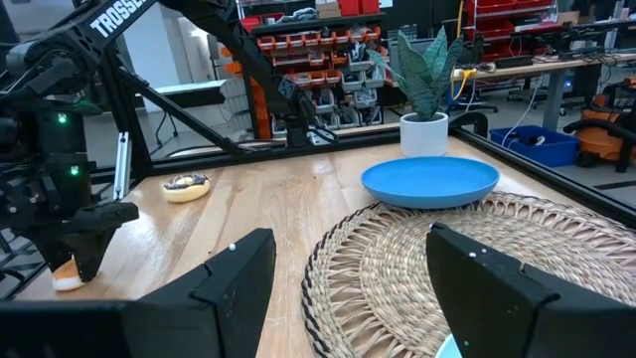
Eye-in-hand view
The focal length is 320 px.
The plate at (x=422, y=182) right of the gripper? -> yes
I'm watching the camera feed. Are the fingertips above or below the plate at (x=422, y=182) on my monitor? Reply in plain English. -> The fingertips appear below the plate at (x=422, y=182) in the 2D image.
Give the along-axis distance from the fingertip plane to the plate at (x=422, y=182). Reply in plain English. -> It's 0.386 m.
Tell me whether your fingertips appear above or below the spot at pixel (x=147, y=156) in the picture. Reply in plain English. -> The fingertips appear below the spot at pixel (x=147, y=156) in the picture.
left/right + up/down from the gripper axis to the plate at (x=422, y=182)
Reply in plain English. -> Move the gripper 0.153 m to the right and 0.127 m down.
